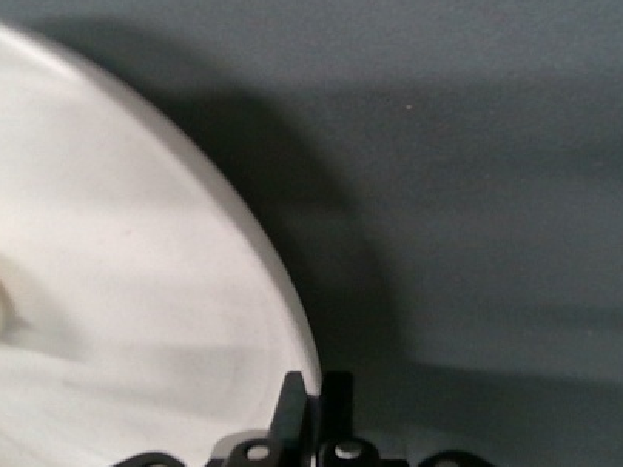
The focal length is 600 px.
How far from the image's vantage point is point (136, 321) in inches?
7.18

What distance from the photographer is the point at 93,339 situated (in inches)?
7.70

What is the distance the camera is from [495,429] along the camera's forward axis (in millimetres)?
163

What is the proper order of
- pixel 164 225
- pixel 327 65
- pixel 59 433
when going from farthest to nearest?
pixel 59 433
pixel 164 225
pixel 327 65

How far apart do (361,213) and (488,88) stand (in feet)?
0.146

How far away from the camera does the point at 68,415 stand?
0.214 meters

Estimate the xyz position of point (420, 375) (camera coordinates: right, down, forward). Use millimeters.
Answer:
(30, 39, 166)

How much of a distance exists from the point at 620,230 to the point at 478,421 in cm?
6.9

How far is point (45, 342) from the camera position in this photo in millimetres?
205

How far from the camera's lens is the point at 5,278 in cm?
19.3

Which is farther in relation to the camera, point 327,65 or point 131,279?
point 131,279

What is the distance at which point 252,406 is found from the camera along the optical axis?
17.9 centimetres

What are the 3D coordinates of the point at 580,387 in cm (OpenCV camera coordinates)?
(6.7, 3.8, 14.6)

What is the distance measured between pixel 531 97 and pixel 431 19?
26mm

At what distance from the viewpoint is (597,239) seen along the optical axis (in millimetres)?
127

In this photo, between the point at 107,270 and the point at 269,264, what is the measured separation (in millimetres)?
59

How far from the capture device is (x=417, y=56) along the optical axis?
0.126m

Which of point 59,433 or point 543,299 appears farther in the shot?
point 59,433

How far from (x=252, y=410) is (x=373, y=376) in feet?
0.124

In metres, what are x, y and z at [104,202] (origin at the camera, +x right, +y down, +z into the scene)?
(-0.056, -0.008, 0.163)

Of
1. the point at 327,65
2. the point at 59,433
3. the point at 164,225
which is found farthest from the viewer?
the point at 59,433

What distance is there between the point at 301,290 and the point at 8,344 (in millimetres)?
111
